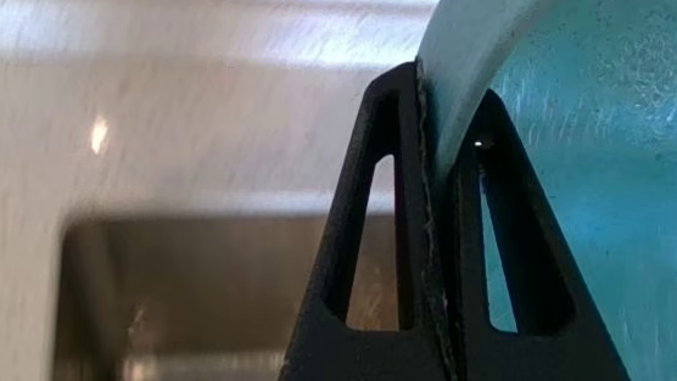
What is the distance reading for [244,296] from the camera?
18.38 inches

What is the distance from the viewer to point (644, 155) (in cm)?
15.6

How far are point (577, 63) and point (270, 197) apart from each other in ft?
0.901

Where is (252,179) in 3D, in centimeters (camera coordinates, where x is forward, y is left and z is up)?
(41.4, 4.3, 0.6)

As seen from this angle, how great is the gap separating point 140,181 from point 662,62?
0.962ft

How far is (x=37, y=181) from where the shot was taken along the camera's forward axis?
15.00 inches

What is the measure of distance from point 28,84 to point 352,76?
0.177 m

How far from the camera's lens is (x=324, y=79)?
45.9 cm

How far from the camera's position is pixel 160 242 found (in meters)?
0.411

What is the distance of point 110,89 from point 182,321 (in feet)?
0.486

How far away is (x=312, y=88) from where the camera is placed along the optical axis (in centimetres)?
45.4

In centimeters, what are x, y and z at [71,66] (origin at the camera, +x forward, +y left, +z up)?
(42.3, 14.2, 6.6)

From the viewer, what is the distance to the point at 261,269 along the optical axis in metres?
0.447

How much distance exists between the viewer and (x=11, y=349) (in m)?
0.335

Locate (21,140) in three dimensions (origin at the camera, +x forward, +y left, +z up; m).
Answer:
(0.391, 0.154, 0.025)

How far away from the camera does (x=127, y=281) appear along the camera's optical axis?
0.434 m
